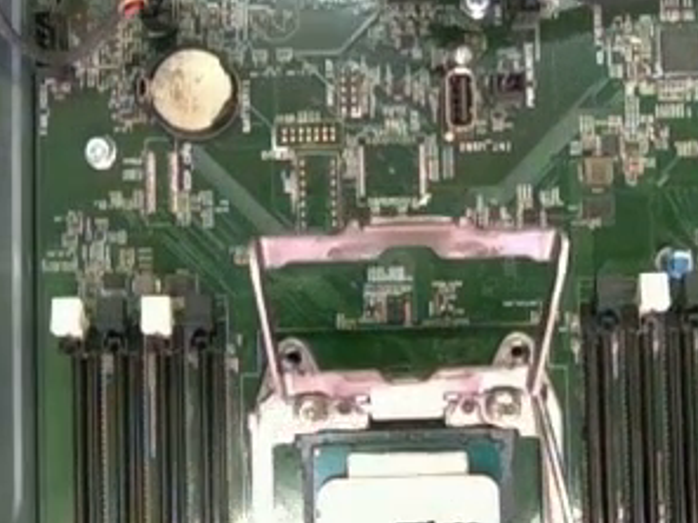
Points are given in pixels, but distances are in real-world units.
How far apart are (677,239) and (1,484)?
0.560 ft

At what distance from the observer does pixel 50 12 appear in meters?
0.225

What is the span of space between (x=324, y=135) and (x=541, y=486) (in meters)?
0.101

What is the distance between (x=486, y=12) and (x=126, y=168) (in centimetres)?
9.8

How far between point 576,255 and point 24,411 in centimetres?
13.9

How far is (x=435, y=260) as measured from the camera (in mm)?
232

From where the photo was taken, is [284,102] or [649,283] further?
[284,102]

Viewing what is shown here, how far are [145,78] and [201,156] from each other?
0.076 feet

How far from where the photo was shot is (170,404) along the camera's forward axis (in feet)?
0.761

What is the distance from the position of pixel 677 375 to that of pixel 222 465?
0.113m

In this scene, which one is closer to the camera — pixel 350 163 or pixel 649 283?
pixel 649 283

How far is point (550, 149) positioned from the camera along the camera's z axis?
23.1 cm

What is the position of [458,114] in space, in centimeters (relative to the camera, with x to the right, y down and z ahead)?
(2.6, -3.5, 22.0)

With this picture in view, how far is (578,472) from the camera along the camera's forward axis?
0.754 ft

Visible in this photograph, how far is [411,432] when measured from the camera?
22.7cm

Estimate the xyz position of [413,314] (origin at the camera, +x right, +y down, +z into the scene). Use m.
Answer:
(0.016, 0.013, 0.232)

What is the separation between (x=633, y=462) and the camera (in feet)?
0.749

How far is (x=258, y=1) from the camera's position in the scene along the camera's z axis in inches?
9.18

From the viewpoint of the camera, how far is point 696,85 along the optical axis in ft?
0.755

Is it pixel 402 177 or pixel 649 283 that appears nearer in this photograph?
pixel 649 283

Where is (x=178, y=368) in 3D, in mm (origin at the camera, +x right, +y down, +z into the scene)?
(-41, 26, 230)
